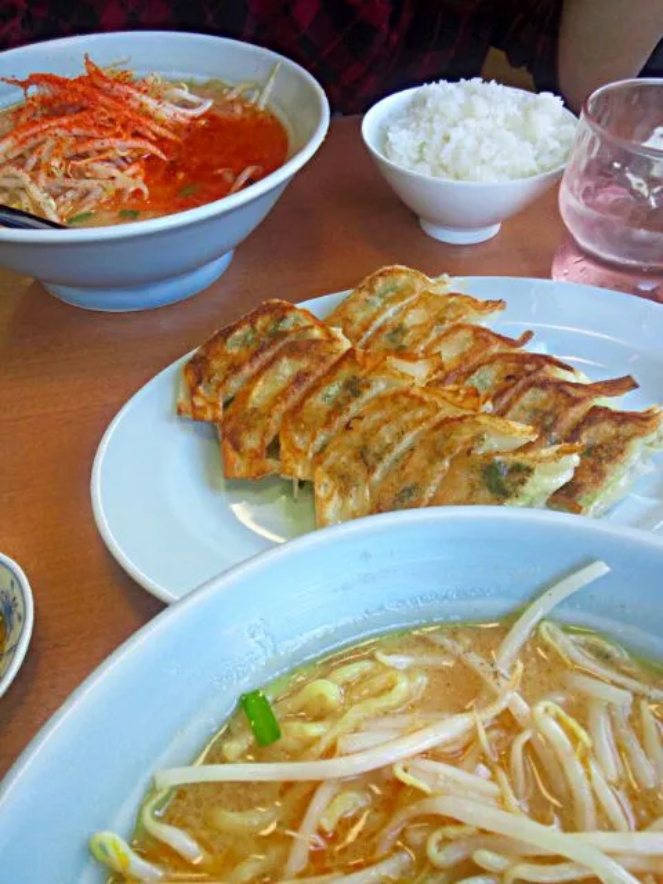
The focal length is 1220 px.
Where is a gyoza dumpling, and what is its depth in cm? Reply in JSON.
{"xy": [439, 455], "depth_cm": 50.4}
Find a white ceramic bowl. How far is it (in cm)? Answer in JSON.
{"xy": [448, 195], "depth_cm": 63.3}
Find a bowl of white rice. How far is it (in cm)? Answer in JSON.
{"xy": [470, 154], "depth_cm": 64.5}
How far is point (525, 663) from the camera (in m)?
0.41
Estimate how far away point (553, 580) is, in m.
0.41
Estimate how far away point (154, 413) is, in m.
0.56
